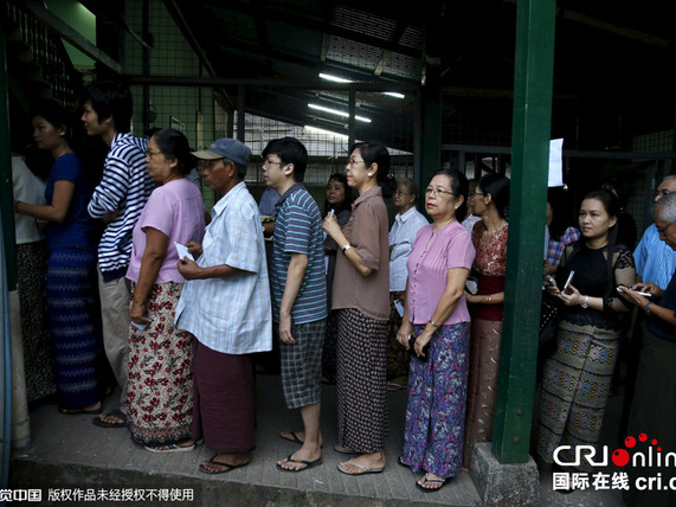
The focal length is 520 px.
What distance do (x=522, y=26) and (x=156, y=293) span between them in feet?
7.94

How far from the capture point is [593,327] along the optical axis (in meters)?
2.91

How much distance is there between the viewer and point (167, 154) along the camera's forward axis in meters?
2.94

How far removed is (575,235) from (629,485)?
6.04 ft

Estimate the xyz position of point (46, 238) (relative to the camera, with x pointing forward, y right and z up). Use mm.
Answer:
(3429, -1898, 97)

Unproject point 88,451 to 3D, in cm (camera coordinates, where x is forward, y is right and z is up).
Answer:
(305, -145, -115)

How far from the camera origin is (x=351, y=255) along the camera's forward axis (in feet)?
9.30

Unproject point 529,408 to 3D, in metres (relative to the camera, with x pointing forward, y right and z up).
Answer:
(2.76, 1.01, -0.82)

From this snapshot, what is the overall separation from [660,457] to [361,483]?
4.97 ft

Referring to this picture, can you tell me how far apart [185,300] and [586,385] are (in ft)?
7.58

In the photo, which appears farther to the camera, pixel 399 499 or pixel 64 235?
pixel 64 235

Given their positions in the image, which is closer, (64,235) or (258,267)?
(258,267)

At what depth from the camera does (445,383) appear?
2828 millimetres

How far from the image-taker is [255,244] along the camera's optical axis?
2783mm

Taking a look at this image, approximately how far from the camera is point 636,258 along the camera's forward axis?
12.0 ft

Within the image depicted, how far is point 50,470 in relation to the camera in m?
2.93

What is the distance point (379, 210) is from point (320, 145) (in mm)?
2879

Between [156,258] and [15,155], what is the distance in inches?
53.4

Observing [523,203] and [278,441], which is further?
[278,441]

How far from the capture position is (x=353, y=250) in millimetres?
2837

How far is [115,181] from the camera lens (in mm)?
3147
